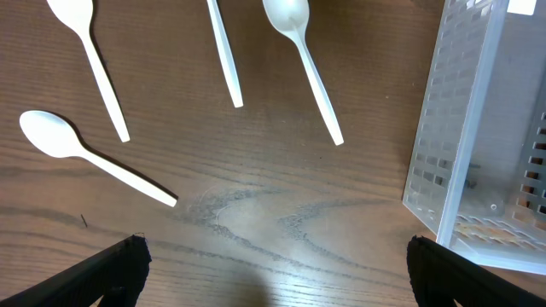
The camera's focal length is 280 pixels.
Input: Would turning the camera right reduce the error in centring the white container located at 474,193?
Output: yes
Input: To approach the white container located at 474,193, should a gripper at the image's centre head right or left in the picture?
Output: right
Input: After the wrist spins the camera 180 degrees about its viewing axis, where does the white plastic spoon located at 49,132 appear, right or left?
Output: right
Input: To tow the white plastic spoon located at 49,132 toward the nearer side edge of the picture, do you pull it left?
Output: yes
